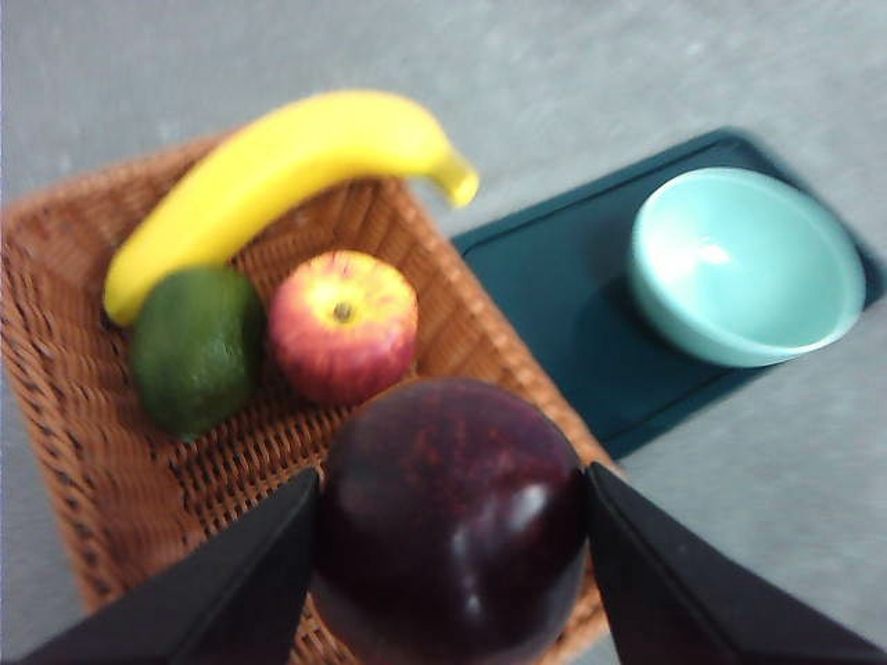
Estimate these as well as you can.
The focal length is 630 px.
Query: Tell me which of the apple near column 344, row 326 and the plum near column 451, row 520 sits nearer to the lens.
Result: The plum sits closer.
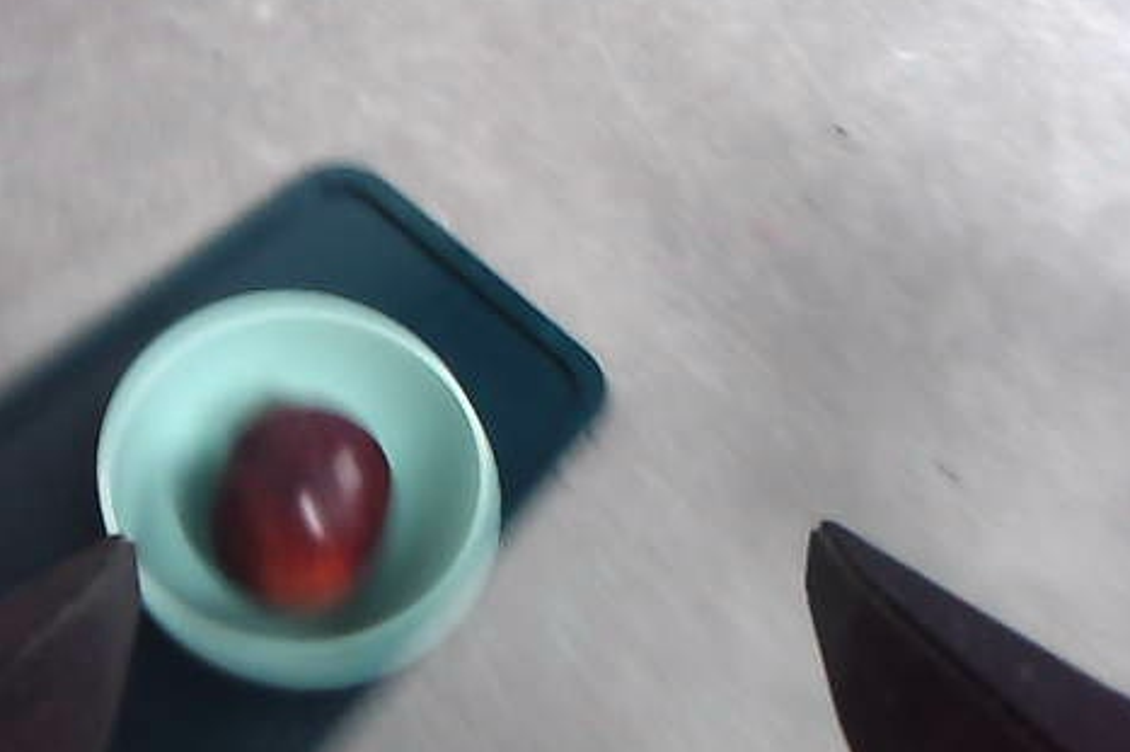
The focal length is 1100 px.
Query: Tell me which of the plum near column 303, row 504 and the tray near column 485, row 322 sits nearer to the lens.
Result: The plum sits closer.
